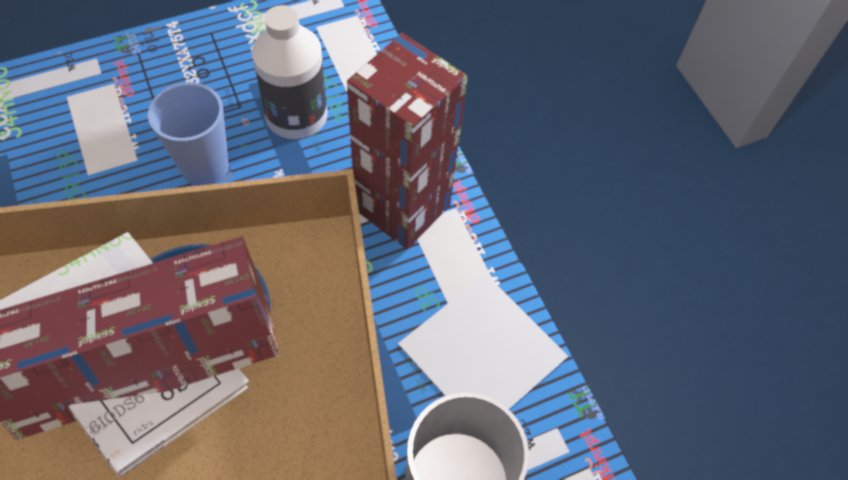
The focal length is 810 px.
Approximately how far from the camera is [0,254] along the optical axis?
2.489 ft

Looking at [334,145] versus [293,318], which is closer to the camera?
[293,318]

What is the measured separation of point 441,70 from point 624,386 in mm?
1221

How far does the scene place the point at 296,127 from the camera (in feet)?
2.712

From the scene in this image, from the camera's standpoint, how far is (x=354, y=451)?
686 mm

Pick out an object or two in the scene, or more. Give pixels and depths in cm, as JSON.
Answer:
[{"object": "tile", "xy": [483, 346], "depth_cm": 73.7}, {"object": "bottle", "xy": [290, 75], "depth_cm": 75.8}]

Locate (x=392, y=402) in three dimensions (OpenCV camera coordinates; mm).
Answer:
(-28, 142, 711)

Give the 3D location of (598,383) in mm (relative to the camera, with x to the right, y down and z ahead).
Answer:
(366, 301, 1705)

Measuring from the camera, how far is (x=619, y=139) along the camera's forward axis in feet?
6.617

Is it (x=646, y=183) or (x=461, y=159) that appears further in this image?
(x=646, y=183)

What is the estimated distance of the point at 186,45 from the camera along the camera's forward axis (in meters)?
0.899

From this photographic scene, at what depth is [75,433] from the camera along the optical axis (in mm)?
683

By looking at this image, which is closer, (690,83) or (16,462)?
(16,462)

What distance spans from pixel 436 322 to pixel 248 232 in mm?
202

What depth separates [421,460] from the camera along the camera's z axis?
2.241ft

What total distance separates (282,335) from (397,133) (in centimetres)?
22.3

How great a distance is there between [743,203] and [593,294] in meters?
0.458

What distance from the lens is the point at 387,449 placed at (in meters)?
0.616
